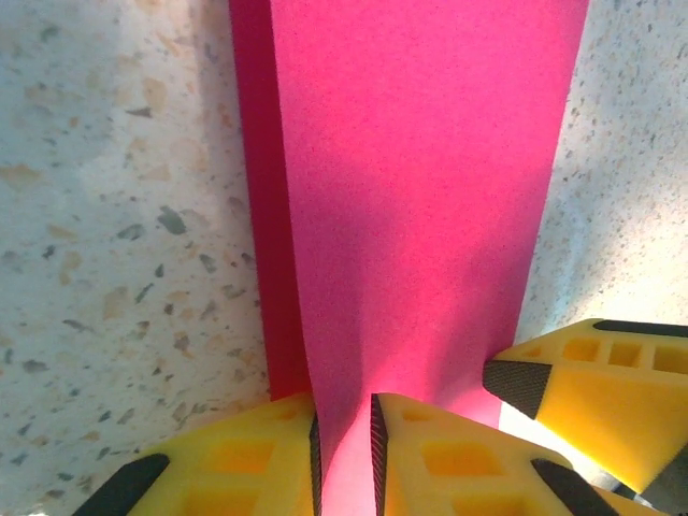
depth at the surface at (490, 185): 4.2 in.
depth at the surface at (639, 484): 5.2 in.
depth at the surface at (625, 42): 5.1 in.
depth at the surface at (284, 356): 3.2 in.
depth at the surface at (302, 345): 3.2 in.
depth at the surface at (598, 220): 6.4 in.
